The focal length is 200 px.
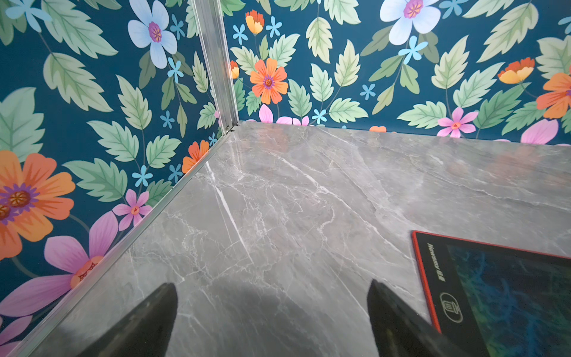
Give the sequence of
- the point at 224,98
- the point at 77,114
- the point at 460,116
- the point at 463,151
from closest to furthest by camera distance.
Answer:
the point at 77,114, the point at 463,151, the point at 460,116, the point at 224,98

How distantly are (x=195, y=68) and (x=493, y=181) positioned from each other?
1.664 feet

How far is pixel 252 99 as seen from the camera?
46.2 cm

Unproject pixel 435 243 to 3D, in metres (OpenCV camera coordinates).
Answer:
(0.164, 0.063, 0.207)

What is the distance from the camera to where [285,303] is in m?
0.176

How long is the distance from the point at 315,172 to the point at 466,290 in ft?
0.659

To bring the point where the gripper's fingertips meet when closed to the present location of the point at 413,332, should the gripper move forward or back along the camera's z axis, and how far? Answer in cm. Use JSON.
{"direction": "back", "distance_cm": 3.0}

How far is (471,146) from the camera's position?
33.9 centimetres

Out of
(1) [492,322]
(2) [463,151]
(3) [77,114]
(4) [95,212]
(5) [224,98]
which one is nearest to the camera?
(1) [492,322]

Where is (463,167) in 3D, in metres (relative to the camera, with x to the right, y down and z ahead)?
(0.277, -0.015, 0.297)

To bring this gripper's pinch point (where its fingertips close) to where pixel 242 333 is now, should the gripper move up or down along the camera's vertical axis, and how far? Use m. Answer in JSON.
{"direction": "down", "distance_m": 0.067}

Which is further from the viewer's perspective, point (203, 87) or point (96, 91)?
point (203, 87)

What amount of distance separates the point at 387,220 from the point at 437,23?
30.3cm

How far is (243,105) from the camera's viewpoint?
1.567 feet

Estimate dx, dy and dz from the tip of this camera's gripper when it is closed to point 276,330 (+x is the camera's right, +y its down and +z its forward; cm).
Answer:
(-0.2, 6.5, 6.7)

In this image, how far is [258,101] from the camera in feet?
1.514

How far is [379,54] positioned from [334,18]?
0.096 meters

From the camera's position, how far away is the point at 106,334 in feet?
0.215

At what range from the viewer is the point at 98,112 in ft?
0.806

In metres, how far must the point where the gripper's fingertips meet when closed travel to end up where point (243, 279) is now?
0.113

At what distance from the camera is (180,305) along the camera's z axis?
18.1cm

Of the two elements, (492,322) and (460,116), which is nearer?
(492,322)

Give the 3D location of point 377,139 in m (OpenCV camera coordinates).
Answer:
(0.187, -0.069, 0.376)

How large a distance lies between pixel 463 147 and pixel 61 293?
0.601m

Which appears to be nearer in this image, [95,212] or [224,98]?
[95,212]

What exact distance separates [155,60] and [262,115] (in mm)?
230

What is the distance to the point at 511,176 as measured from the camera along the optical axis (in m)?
0.277
